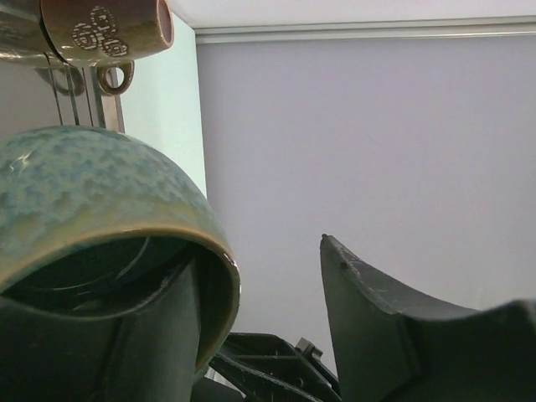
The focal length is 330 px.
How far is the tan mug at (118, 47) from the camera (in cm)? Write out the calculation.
Actual size ≈ 9.1 cm
Endpoints: (54, 47), (169, 47)
Apparent size = 169 - 54 = 115 px
Distance = focal length * actual size / apparent size = 330 * 9.1 / 115 = 26.1 cm
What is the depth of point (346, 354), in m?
0.10
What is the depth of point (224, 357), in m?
0.18
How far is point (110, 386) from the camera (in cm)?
6.1
